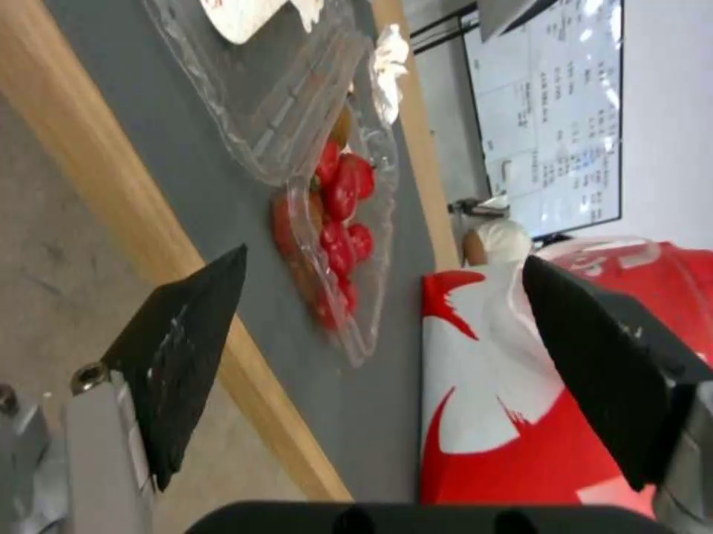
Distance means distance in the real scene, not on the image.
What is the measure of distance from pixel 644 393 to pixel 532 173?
3.409 metres

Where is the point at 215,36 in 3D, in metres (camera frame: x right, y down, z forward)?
(-0.068, -0.086, 0.176)

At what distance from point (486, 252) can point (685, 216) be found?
1.967 m

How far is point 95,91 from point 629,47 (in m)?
3.187

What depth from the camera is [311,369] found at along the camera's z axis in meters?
0.214

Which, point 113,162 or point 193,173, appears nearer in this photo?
point 113,162

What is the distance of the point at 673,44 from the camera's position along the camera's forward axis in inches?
92.38

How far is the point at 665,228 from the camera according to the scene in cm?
293.2

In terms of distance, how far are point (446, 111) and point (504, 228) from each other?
1342 millimetres

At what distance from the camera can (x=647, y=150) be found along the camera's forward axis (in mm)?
2687

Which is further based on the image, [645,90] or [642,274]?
[645,90]

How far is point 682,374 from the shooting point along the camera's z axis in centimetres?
7.4

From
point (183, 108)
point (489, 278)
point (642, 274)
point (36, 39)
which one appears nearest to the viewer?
point (36, 39)

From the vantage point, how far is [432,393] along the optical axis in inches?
15.91

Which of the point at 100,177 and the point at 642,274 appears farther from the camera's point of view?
the point at 642,274

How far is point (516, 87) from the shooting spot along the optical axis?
2.754 meters

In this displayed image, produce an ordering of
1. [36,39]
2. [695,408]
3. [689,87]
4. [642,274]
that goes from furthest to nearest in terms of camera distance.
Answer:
[689,87]
[642,274]
[36,39]
[695,408]

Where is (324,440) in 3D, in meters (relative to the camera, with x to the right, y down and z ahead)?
(-0.019, 0.076, 0.215)

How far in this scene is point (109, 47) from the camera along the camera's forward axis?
4.89 inches

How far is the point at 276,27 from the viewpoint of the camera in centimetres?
23.1

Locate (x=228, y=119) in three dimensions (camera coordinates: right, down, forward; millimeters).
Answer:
(-61, -54, 173)

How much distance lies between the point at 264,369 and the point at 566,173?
339.7cm

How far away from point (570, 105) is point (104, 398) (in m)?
3.265
